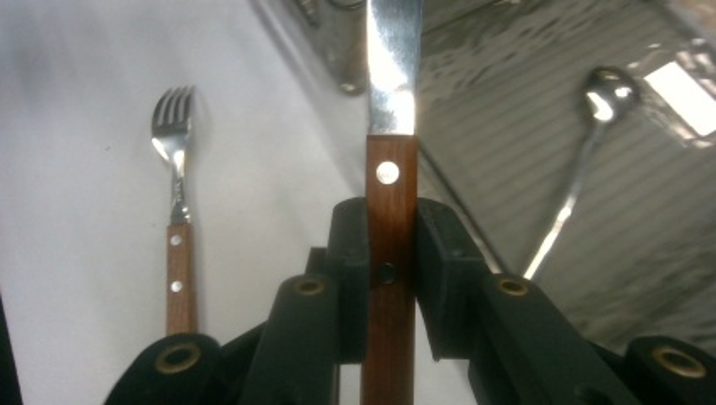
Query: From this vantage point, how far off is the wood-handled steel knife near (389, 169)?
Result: It's 3.2 inches away.
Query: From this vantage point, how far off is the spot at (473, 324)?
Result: It's 2.7 inches away.
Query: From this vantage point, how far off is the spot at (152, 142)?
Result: It's 9.6 inches away.
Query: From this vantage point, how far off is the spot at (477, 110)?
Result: It's 9.8 inches away.
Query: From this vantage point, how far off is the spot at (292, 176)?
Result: It's 9.3 inches away.
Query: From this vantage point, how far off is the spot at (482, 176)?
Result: It's 9.2 inches away.
